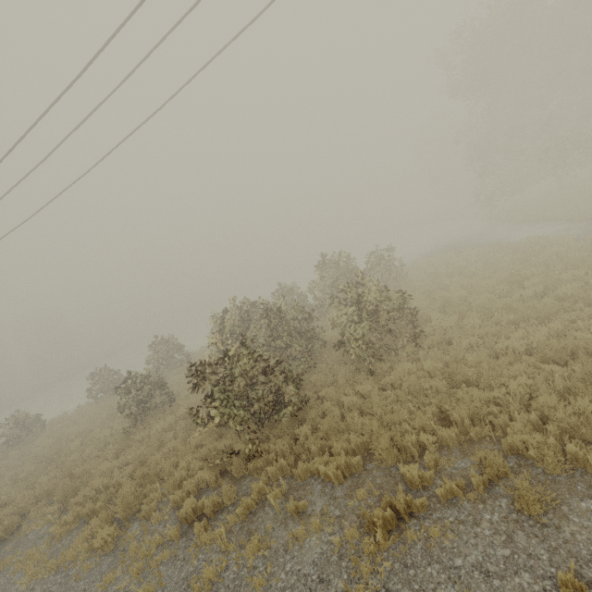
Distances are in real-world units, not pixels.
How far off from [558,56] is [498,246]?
16.0 m

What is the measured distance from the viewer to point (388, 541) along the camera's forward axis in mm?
4426

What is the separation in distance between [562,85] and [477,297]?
68.3 feet

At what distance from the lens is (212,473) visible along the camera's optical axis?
760cm

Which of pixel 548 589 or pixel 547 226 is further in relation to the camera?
pixel 547 226

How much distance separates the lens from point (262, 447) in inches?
315

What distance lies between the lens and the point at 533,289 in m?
9.87

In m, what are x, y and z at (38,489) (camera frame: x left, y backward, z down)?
(9.64, -11.08, 7.25)

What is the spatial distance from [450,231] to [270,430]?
32.7 metres

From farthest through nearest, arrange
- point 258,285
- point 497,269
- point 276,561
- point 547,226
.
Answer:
point 258,285 → point 547,226 → point 497,269 → point 276,561

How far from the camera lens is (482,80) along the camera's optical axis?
22844 millimetres

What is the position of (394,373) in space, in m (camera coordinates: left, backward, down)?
(-2.90, -8.72, 2.28)

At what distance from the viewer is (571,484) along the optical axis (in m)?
4.24

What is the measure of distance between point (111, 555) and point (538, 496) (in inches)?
332

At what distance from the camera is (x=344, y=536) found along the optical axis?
4871mm

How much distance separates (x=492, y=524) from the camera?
4168 mm

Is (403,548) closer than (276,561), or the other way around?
(403,548)

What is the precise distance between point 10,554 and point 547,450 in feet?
43.4

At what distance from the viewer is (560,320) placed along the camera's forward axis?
768 centimetres

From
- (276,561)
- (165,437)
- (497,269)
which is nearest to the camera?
(276,561)

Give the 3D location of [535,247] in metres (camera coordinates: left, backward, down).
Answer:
(-11.59, -14.34, -2.35)

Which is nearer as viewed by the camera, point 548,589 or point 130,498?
point 548,589
